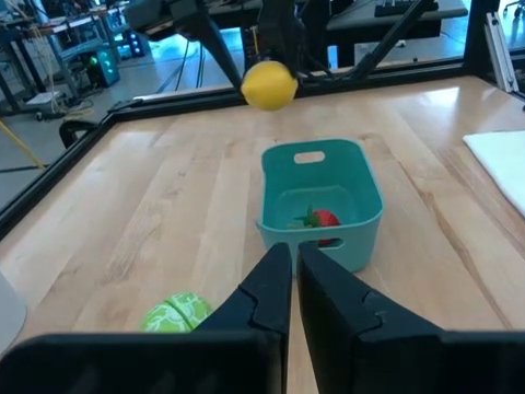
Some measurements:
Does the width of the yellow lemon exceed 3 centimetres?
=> Yep.
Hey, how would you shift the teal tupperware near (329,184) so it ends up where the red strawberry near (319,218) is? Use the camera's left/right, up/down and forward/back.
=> Left: 2.4 centimetres; down: 3.5 centimetres; back: 7.7 centimetres.
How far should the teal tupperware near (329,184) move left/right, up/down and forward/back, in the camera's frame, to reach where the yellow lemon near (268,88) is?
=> Left: 7.1 centimetres; up: 7.4 centimetres; back: 11.3 centimetres.
